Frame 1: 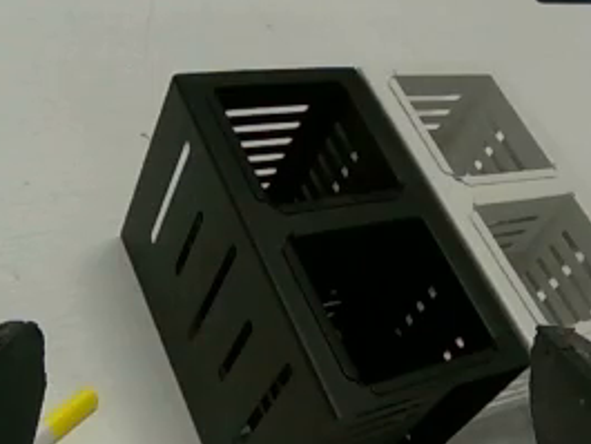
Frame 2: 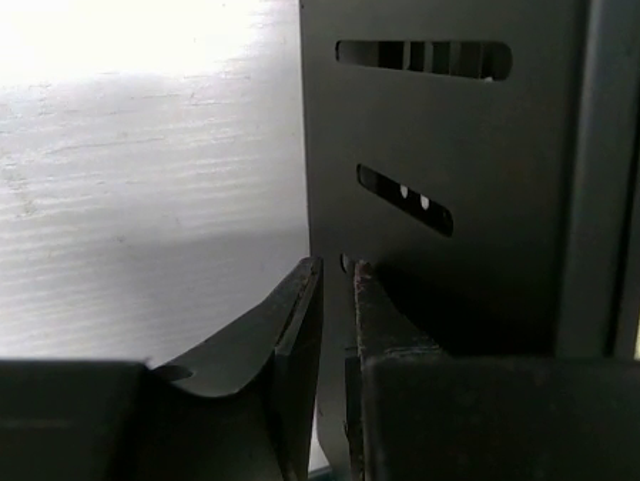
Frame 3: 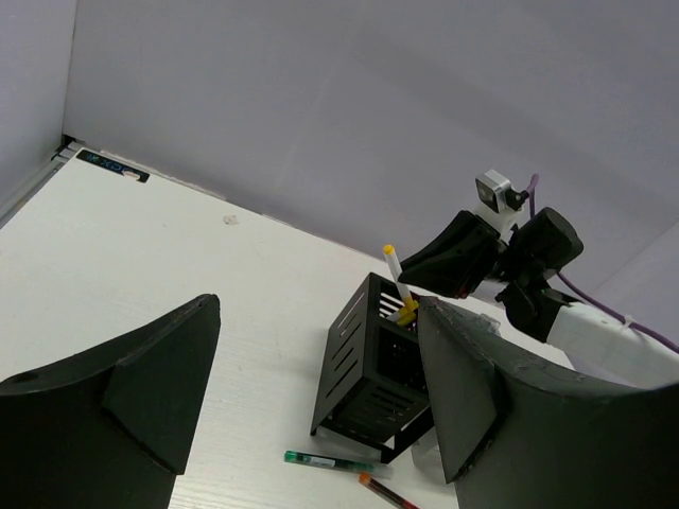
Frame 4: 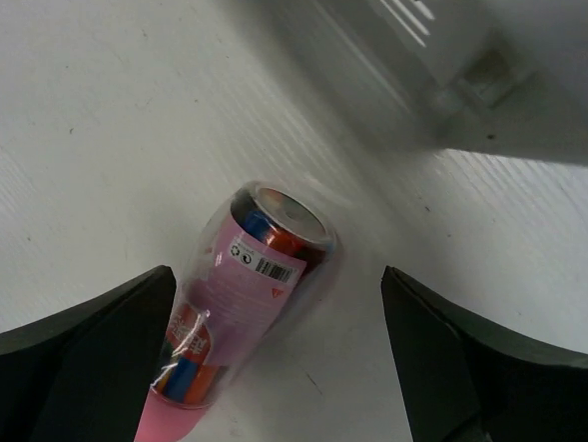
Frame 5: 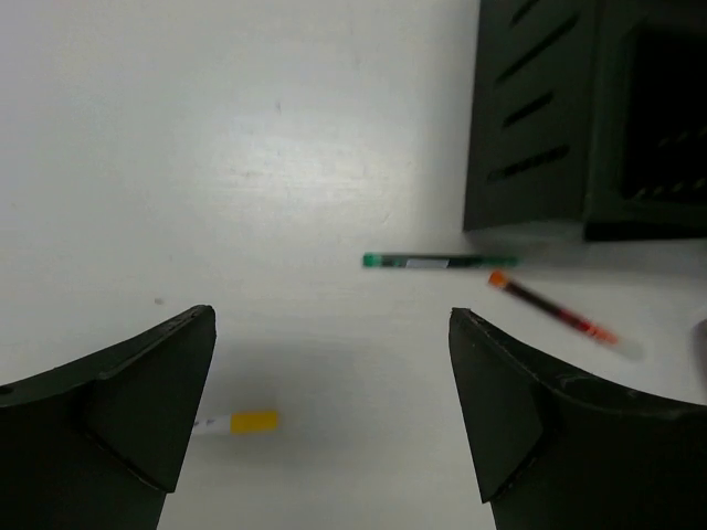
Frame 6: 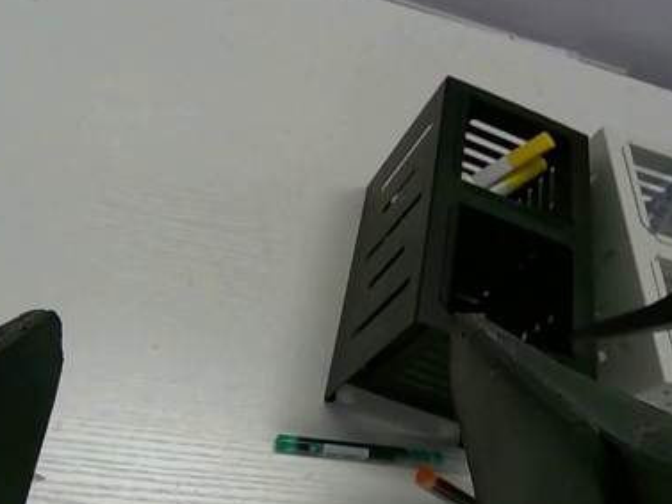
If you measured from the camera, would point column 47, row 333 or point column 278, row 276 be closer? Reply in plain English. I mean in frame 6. Point column 47, row 333 is the nearer one.
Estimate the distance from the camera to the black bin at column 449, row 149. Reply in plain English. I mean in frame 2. About 113 mm from the camera.
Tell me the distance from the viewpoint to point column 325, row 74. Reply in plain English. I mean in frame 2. Roughly 167 mm.
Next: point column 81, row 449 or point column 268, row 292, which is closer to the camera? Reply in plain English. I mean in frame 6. Point column 81, row 449 is closer.
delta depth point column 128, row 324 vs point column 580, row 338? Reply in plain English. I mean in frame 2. Point column 128, row 324 is farther by 103 mm.
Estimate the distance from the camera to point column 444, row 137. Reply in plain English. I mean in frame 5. Looks like 311 mm.
